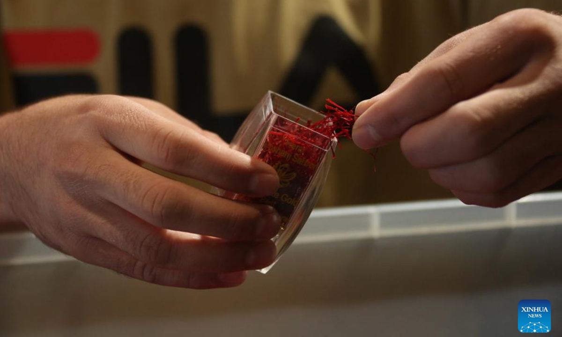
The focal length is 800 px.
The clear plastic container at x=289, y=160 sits 320 millimeters from the camera.
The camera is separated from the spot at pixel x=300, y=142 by 319 millimeters.
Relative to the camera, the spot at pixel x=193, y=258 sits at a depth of 322 millimeters.
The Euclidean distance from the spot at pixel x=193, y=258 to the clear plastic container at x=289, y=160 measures 55 millimeters.
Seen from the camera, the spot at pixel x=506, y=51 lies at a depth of 286 millimeters.
